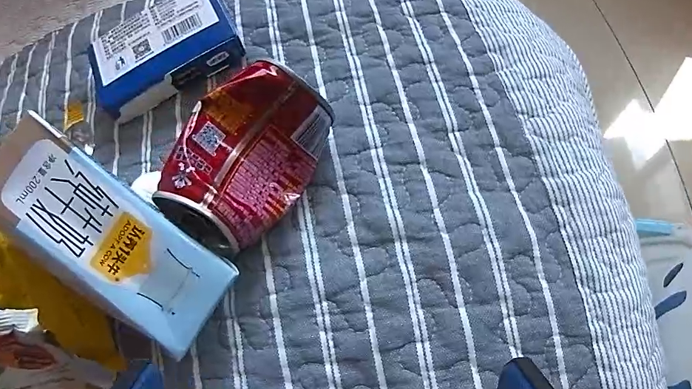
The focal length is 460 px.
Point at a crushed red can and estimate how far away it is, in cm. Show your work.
Position in the image: (249, 157)
Endpoints: (191, 234), (299, 77)
Size in pixels = √((299 - 191)² + (234 - 77)²) = 191 px
True size ≈ 8.5 cm
Distance from the camera = focal length · true size / size in pixels = 460 · 8.5 / 191 = 20.5 cm
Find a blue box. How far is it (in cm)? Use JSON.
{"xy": [164, 42], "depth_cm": 23.9}
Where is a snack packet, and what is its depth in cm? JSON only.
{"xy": [27, 386], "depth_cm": 17.6}
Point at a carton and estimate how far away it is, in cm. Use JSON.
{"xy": [101, 238], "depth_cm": 16.9}
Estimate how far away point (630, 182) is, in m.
0.502
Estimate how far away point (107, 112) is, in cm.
24.0
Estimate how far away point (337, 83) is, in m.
0.249
